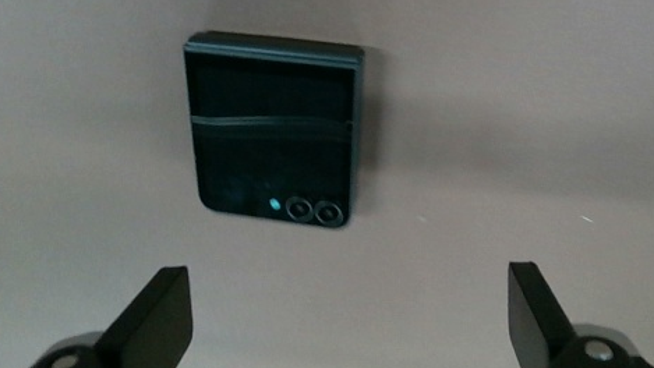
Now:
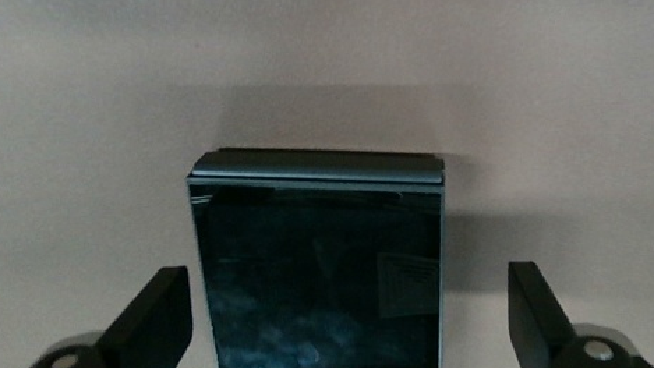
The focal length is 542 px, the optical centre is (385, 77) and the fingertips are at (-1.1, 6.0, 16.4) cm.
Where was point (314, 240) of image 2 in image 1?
[270, 98]
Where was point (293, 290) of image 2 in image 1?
[254, 134]
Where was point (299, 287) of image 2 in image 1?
[258, 133]
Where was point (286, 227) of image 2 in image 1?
[253, 88]
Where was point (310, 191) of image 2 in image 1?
[270, 62]
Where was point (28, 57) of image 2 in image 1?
out of view
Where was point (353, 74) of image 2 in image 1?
out of view
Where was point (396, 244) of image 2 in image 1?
[324, 103]
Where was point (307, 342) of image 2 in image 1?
[261, 172]
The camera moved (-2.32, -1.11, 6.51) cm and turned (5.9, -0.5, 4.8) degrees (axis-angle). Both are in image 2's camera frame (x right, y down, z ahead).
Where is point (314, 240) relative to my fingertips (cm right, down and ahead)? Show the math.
In image 1: (270, 98)
Lens distortion: small
Corrected for the turn = (270, 98) rotated by (-5.9, 0.5, -4.8) degrees = (278, 164)
Parallax in y = 164 − 240 = -76 px
Pixels from centre = 164 − 77 = 87 px
Depth = (focal length × move down − pixels from centre × move ahead) / parallax = (542 × (-1.11) − 87 × 6.51) / (-76) = (-601.62 − 566.37) / (-76) = -1167.99 / (-76) = 15.4 cm
Right of the camera = (x − centre x) × depth / focal length = (314 − 385) × 15.4 / 542 = -2.0 cm
Down from the camera = (y − centre y) × depth / focal length = (240 − 77) × 15.4 / 542 = 4.6 cm
Offset = (right, down, depth) − fingertips = (-2.0, 4.6, 15.4) − (-1.1, 6.0, 16.4) = (-0.9, -1.4, -1.0) cm
Would closing now pinch that exact spot? maybe
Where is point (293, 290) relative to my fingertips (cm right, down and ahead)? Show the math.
In image 1: (254, 134)
Lens distortion: small
Corrected for the turn = (254, 134) rotated by (-5.9, 0.5, -4.8) degrees = (264, 202)
Parallax in y = 202 − 290 = -88 px
Pixels from centre = 202 − 77 = 125 px
Depth = (focal length × move down − pixels from centre × move ahead) / parallax = (542 × (-1.11) − 125 × 6.51) / (-88) = (-601.62 − 813.75) / (-88) = -1415.37 / (-88) = 16.1 cm
Right of the camera = (x − centre x) × depth / focal length = (293 − 385) × 16.1 / 542 = -2.7 cm
Down from the camera = (y − centre y) × depth / focal length = (290 − 77) × 16.1 / 542 = 6.3 cm
Offset = (right, down, depth) − fingertips = (-2.7, 6.3, 16.1) − (-1.1, 6.0, 16.4) = (-1.6, 0.3, -0.3) cm
Would closing now pinch that exact spot? yes
